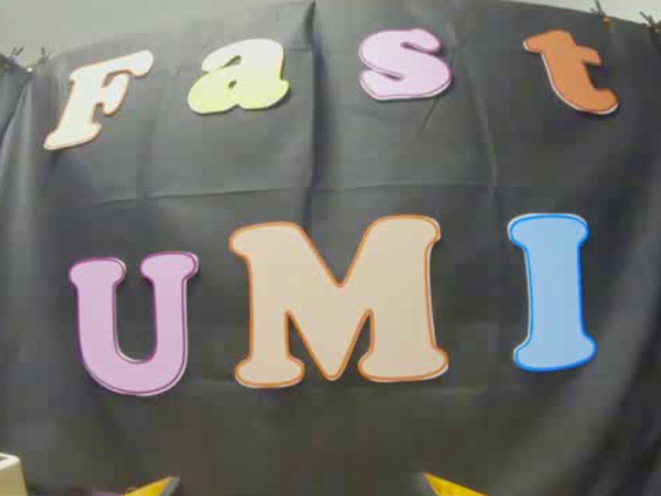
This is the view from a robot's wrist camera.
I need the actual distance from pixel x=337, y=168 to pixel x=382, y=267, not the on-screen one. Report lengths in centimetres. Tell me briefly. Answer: Best guess: 22 cm.
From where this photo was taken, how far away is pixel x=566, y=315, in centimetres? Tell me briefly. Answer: 68 cm from the camera.
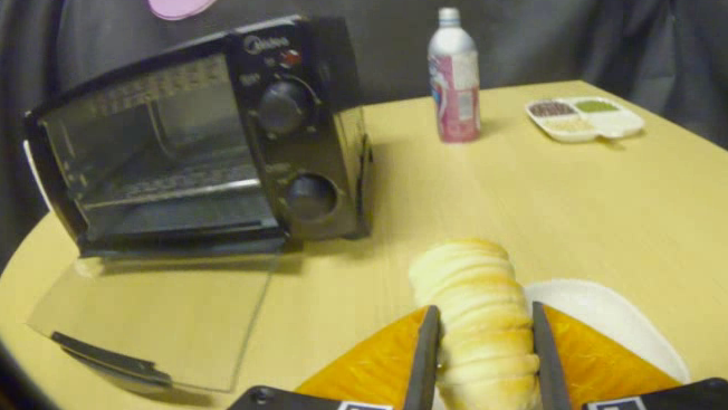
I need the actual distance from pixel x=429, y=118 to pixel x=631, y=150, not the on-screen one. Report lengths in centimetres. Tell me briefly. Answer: Best guess: 32 cm.
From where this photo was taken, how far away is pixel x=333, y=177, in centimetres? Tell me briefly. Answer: 27 cm from the camera.
